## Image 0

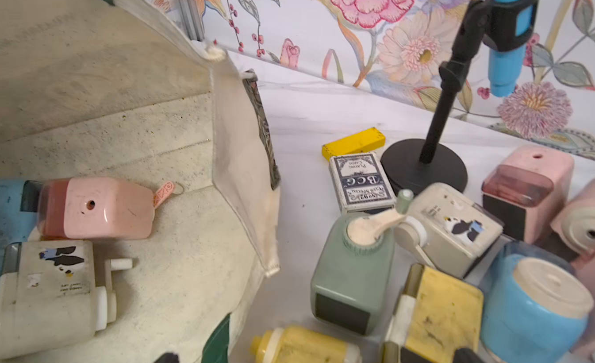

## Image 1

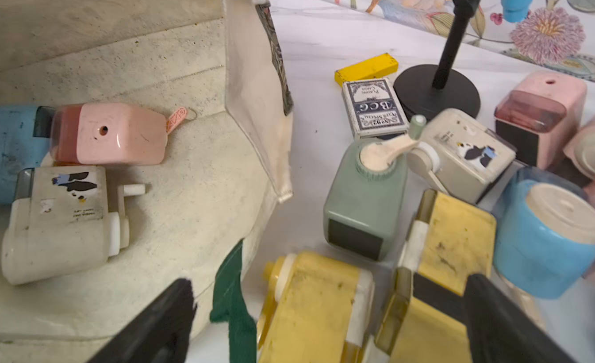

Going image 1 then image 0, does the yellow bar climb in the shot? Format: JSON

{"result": "no"}

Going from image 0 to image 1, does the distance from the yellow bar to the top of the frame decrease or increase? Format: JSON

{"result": "decrease"}

